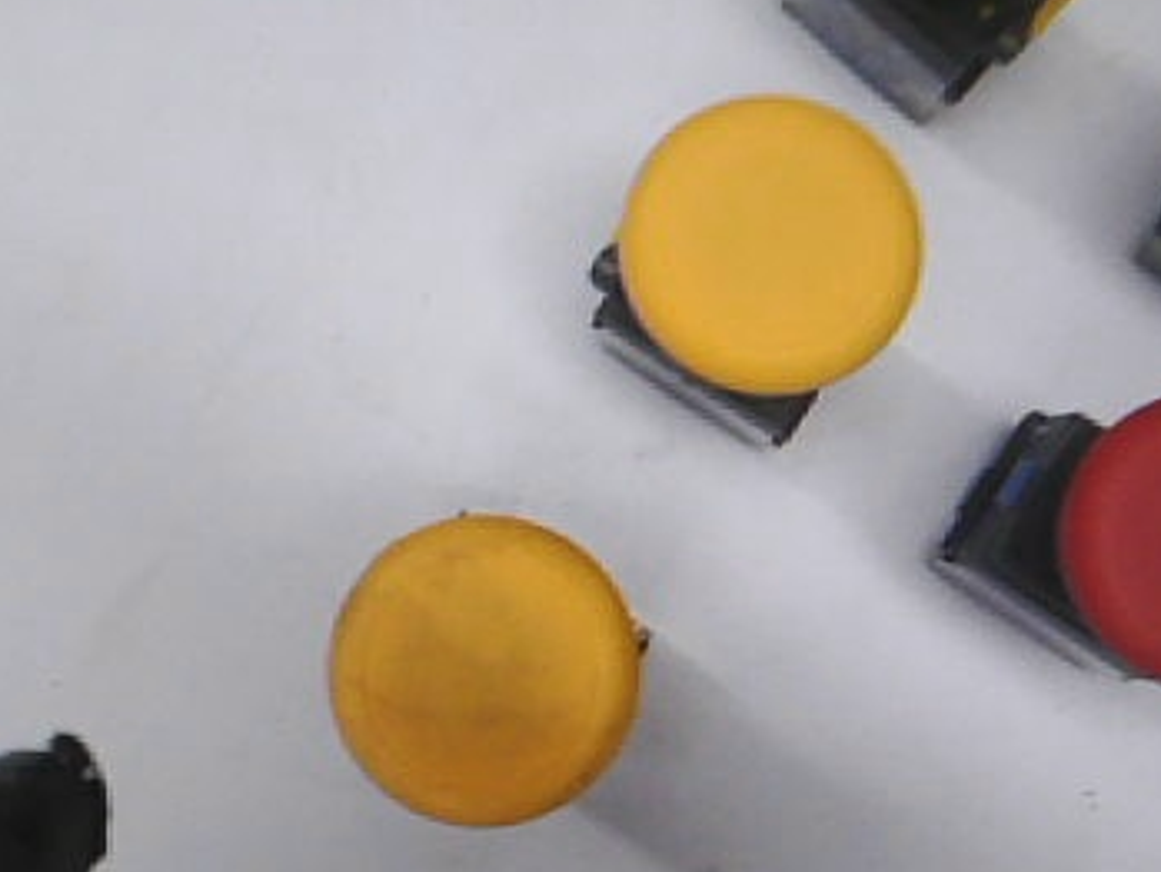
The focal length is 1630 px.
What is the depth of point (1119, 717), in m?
0.276
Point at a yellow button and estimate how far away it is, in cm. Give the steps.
Position in the image: (487, 677)
Opposite edges: (331, 670), (640, 670)
Apparent size = 640 - 331 = 309 px
Real size ≈ 3.8 cm
Distance from the camera = focal length * real size / apparent size = 1630 * 3.8 / 309 = 20.0 cm
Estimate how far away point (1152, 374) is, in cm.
28.1
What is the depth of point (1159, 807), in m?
0.276
